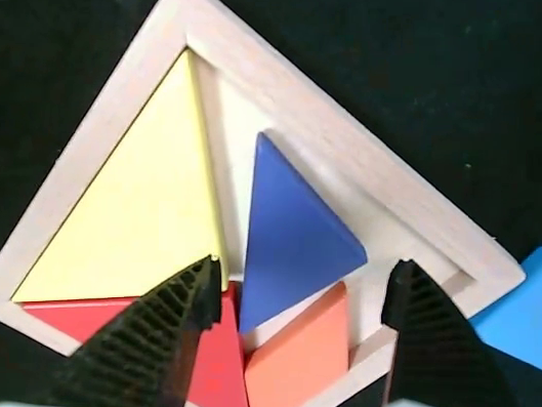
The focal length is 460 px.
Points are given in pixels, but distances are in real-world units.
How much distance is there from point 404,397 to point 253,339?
8.4cm

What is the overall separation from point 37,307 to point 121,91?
0.254 ft

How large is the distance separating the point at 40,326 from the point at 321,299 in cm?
9.2

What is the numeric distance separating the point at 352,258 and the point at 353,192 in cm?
2.0

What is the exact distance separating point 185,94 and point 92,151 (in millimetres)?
30

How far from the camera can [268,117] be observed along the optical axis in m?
0.12

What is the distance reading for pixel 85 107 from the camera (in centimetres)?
12.1

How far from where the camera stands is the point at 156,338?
3.80 inches

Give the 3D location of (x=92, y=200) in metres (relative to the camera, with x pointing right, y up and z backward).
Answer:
(-0.049, 0.001, -0.128)

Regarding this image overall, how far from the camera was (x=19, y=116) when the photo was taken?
123mm

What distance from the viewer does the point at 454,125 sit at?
0.12 m

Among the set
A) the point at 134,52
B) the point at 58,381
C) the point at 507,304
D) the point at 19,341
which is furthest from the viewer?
the point at 19,341

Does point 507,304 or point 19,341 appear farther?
point 19,341

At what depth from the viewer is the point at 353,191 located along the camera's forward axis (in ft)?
0.42

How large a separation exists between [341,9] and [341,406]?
0.451ft

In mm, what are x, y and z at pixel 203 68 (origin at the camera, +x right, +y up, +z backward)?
(-17, 33, -114)

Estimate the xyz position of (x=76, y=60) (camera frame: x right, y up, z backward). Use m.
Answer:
(-0.048, 0.035, -0.116)

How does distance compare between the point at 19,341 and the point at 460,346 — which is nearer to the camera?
the point at 460,346

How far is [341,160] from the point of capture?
0.12 meters

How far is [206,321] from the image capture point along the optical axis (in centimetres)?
12.2

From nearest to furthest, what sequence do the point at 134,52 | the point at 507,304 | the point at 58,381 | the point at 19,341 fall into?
the point at 58,381, the point at 134,52, the point at 507,304, the point at 19,341

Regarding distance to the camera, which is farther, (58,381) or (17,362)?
(17,362)

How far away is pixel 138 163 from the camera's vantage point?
0.12 metres
